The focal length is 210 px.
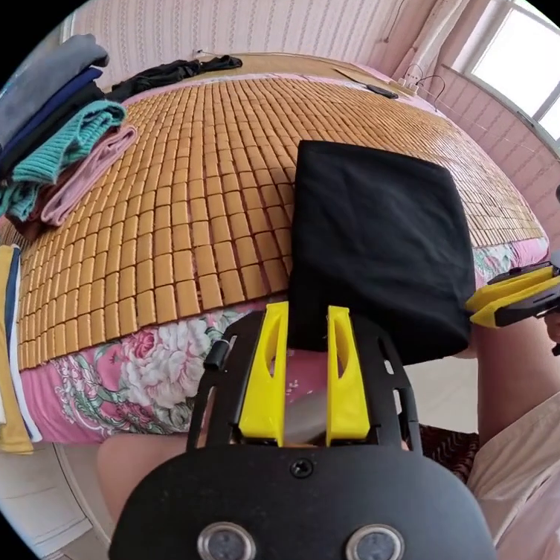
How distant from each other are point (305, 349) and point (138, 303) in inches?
7.07

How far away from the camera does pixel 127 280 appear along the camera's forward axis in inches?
8.12

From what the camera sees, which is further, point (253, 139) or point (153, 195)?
point (253, 139)

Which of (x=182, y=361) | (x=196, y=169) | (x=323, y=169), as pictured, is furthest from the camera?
(x=196, y=169)

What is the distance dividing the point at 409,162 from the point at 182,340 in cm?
36.8

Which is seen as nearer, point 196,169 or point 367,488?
point 367,488

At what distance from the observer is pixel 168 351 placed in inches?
7.16

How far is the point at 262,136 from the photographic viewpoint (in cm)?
35.5

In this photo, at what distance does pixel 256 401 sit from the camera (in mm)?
67

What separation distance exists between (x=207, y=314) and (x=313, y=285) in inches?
4.22

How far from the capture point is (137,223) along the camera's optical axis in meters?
0.241

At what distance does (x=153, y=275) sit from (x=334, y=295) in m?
0.194

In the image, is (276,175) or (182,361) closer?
(182,361)

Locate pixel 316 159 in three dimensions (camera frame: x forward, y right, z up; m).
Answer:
(0.245, 0.042, 0.155)

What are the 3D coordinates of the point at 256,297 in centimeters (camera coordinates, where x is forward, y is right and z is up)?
(21.1, -2.3, -1.7)

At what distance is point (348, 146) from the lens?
0.253 metres

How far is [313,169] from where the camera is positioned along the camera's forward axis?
9.38 inches

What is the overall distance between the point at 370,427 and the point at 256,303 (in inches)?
6.64

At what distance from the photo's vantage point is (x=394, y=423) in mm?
52

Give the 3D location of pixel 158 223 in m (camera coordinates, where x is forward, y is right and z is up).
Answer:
(0.243, -0.156, 0.074)

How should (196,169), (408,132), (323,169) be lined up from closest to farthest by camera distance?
(323,169)
(196,169)
(408,132)

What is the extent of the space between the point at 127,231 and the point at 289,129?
35.8 centimetres

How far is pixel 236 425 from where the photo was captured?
0.059 m
